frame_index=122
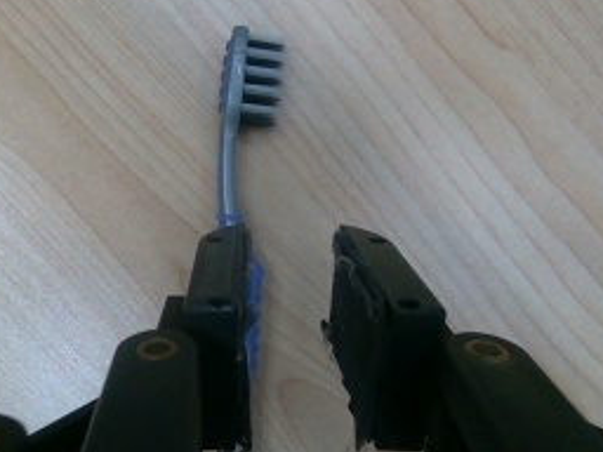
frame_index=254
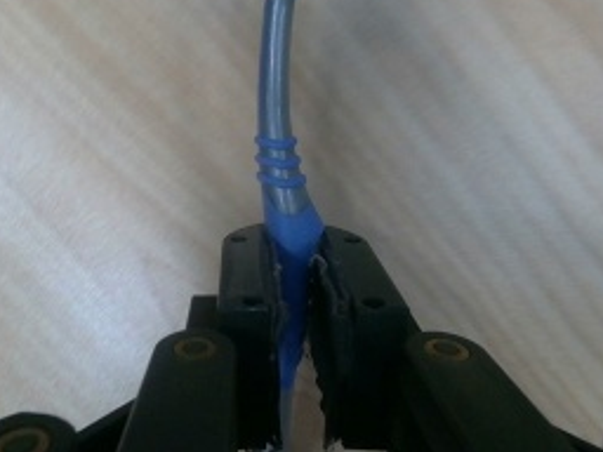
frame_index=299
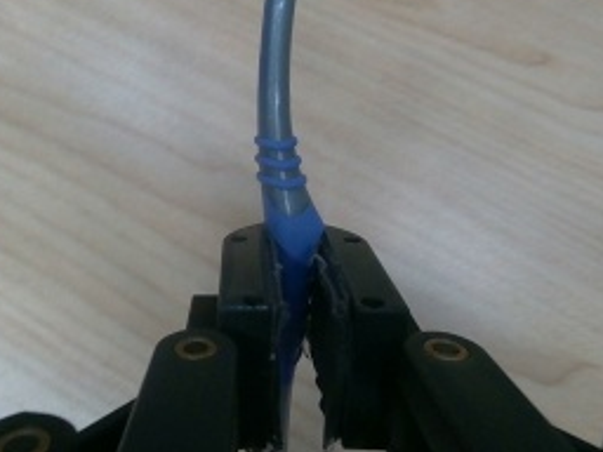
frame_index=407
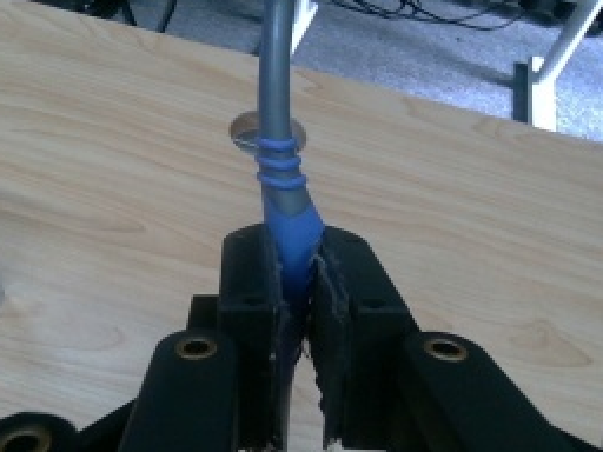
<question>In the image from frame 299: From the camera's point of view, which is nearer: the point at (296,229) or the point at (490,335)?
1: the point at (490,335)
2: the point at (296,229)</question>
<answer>2</answer>
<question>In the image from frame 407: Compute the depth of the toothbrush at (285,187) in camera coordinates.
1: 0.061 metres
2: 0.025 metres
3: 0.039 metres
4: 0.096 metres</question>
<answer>4</answer>
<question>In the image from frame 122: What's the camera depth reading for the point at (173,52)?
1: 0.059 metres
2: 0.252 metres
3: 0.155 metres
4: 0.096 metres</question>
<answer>3</answer>
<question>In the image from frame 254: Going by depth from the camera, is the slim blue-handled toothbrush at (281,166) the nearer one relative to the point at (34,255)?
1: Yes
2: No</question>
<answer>1</answer>
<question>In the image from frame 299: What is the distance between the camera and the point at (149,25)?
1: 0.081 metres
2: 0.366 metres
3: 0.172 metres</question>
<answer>3</answer>
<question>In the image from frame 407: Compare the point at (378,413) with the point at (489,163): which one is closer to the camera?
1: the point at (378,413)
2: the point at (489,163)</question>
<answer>1</answer>
